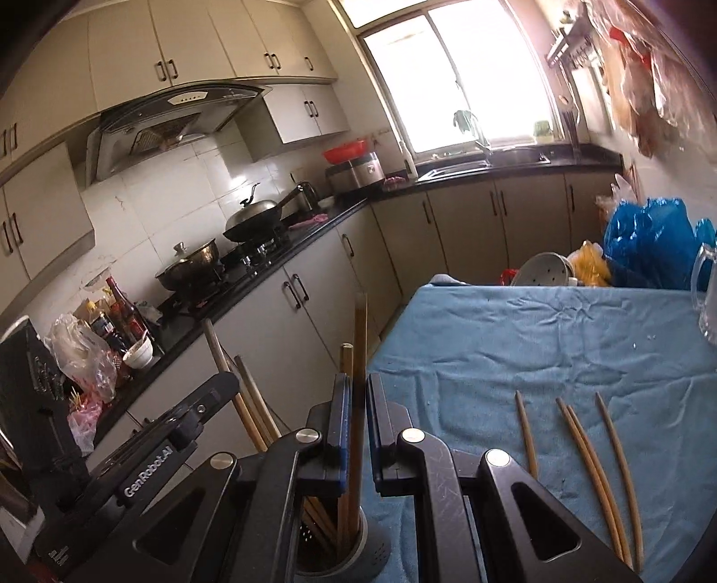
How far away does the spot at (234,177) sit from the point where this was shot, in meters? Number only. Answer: 1.379
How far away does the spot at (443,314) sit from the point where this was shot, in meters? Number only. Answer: 0.468
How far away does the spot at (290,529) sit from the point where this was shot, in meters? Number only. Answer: 0.048
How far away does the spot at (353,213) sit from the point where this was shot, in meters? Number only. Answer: 1.395
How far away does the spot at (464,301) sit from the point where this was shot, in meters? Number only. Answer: 0.476
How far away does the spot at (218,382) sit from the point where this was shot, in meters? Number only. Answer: 0.156
